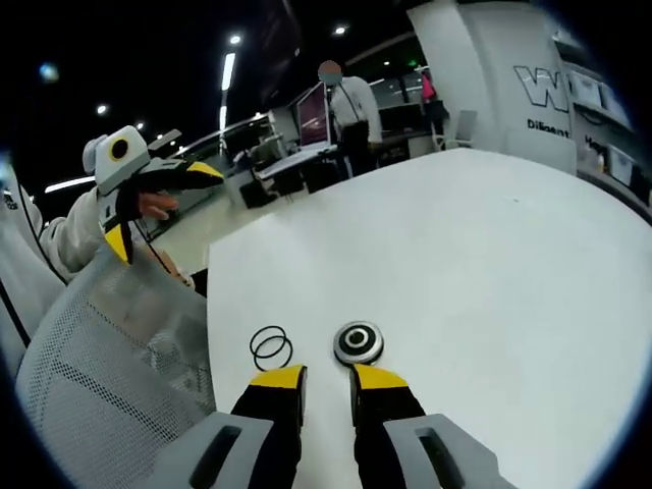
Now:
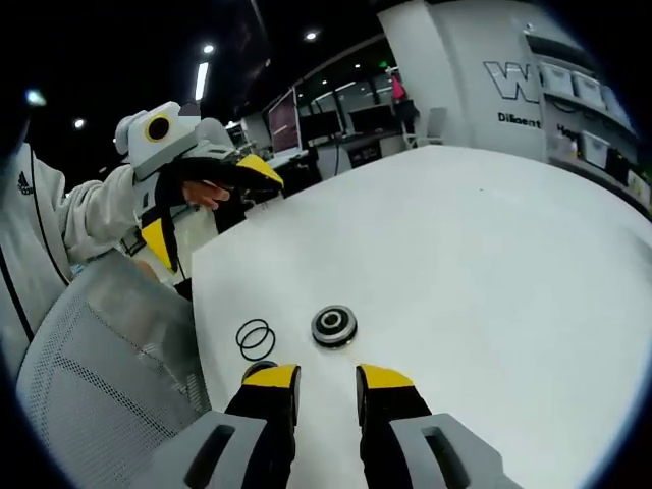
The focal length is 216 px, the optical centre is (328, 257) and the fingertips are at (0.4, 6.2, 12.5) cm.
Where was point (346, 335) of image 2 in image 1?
[372, 356]
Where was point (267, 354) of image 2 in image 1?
[283, 365]
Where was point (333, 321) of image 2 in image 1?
[359, 340]
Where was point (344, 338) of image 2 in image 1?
[370, 359]
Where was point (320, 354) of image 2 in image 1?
[339, 371]
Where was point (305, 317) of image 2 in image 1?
[325, 327]
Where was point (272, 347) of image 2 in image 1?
[289, 359]
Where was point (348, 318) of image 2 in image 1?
[375, 337]
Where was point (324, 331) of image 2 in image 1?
[348, 351]
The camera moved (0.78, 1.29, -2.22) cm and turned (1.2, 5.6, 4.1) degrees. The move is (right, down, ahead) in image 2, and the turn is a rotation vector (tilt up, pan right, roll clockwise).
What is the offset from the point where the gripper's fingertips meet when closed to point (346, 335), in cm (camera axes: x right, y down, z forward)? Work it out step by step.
In image 1: (372, 356)
Lens distortion: too large to triangulate
Depth ≈ 17.8 cm
Right of the camera ≈ 1.5 cm
Down from the camera ≈ 6.7 cm
From the fingertips = (right, down, depth) - fingertips = (1.5, 6.7, 17.8) - (0.4, 6.2, 12.5) = (1.1, 0.5, 5.3) cm
Between the fingers? no
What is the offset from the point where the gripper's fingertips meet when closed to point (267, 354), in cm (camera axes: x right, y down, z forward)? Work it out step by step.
In image 1: (283, 365)
Lens distortion: too large to triangulate
Depth ≈ 19.7 cm
Right of the camera ≈ -6.2 cm
Down from the camera ≈ 9.8 cm
From the fingertips = (right, down, depth) - fingertips = (-6.2, 9.8, 19.7) - (0.4, 6.2, 12.5) = (-6.6, 3.6, 7.2) cm
Between the fingers? no
